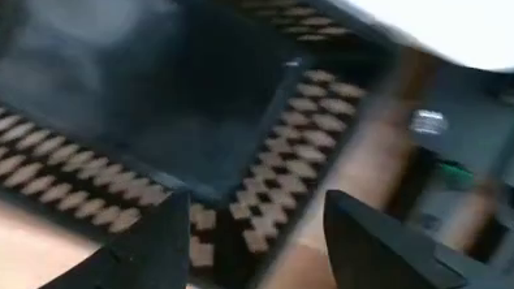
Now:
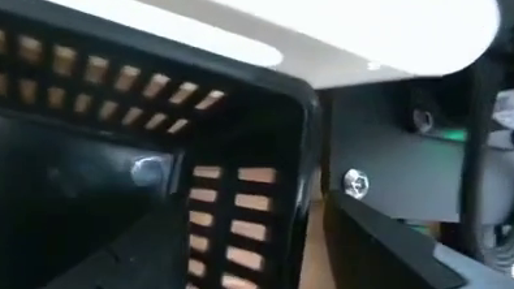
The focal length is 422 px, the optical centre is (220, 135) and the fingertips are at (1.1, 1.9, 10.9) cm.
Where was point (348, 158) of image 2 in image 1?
[434, 99]
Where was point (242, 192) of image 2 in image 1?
[341, 98]
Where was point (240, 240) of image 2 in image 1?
[328, 128]
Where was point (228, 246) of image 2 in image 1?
[319, 129]
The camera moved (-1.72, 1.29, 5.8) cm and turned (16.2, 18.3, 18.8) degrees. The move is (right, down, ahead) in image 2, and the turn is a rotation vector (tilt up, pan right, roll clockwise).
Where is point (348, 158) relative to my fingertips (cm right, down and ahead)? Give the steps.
Match in image 1: (434, 99)
Lens distortion: small
Without the rotation = (434, 99) rotated by (-16.2, -18.3, -18.8) degrees = (283, 176)
Parallax in x = 283 − 348 = -65 px
Pixels from centre = 283 − 220 = 63 px
Depth = (focal length × move right − pixels from centre × move ahead) / parallax = (422 × (-1.72) − 63 × 5.8) / (-65) = (-725.84 − 365.4) / (-65) = -1091.24 / (-65) = 16.8 cm
Right of the camera = (x − centre x) × depth / focal length = (348 − 220) × 16.8 / 422 = 5.1 cm
Down from the camera = (y − centre y) × depth / focal length = (158 − 135) × 16.8 / 422 = 0.9 cm
Offset = (right, down, depth) − fingertips = (5.1, 0.9, 16.8) − (1.1, 1.9, 10.9) = (4.0, -1.0, 5.9) cm
Between the fingers? no
